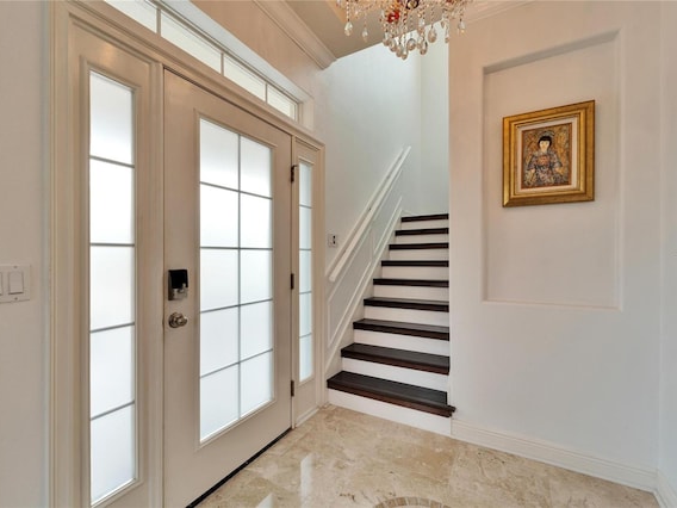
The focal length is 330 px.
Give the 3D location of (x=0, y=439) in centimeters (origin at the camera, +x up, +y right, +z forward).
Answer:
(-58, -105, 100)

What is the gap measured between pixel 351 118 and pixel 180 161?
76.9 inches

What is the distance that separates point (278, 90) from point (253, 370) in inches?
75.5

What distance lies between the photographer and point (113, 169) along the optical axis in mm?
1299

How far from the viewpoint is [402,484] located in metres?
1.74

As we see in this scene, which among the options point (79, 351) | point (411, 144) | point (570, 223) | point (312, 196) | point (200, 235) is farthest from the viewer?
point (411, 144)

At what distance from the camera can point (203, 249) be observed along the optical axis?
5.52ft

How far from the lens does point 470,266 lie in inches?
87.1

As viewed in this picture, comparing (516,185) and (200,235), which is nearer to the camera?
(200,235)

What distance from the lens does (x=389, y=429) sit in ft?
7.47

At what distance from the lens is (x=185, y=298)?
1.56 m

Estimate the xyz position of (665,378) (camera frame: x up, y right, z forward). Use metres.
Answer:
(-0.64, 1.69, 1.71)

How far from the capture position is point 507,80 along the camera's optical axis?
7.09ft

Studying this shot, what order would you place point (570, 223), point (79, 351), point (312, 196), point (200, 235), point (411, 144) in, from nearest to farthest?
point (79, 351)
point (200, 235)
point (570, 223)
point (312, 196)
point (411, 144)

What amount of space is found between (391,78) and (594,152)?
2730mm

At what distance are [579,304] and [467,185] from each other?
0.99 m

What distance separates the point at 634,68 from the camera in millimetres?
1798

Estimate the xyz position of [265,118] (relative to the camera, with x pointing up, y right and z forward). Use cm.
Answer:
(84, -45, 201)

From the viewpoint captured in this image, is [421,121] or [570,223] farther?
[421,121]

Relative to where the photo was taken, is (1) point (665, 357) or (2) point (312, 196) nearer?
(1) point (665, 357)

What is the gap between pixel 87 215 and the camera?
1.19 meters

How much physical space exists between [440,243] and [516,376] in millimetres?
1596

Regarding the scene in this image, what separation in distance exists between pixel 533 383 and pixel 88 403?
2.30m
